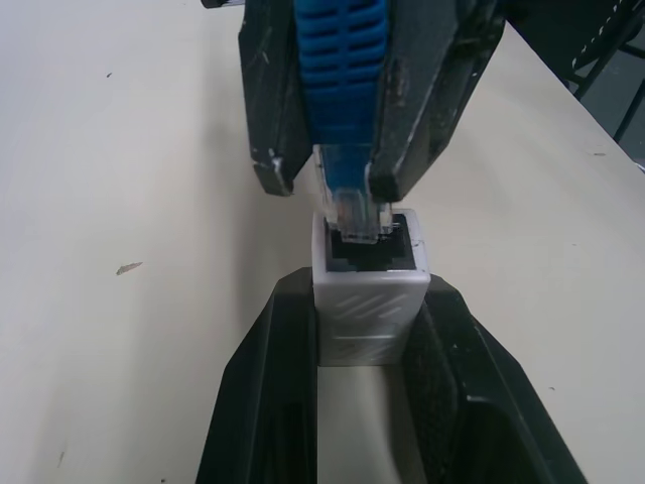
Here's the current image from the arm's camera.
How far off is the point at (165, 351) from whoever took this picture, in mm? 95 millimetres
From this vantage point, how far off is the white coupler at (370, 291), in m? 0.071 metres
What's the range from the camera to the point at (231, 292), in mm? 105 millimetres
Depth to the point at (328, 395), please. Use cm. 8.7 centimetres
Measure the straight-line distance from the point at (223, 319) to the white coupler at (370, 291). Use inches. 1.8 inches
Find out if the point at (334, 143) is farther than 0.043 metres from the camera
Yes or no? yes
